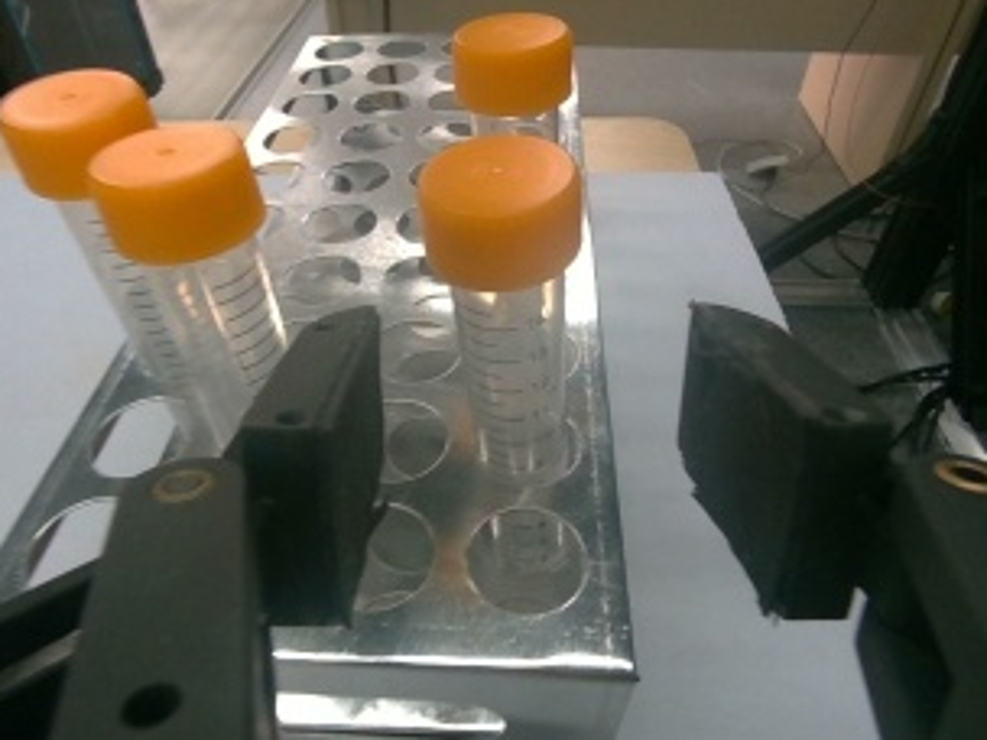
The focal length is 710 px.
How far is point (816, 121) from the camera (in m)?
1.847
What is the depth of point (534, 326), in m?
0.097
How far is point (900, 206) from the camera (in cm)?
121.0
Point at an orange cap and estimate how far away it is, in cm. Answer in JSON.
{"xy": [66, 115], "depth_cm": 10.0}
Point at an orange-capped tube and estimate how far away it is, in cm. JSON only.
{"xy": [501, 199], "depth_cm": 8.4}
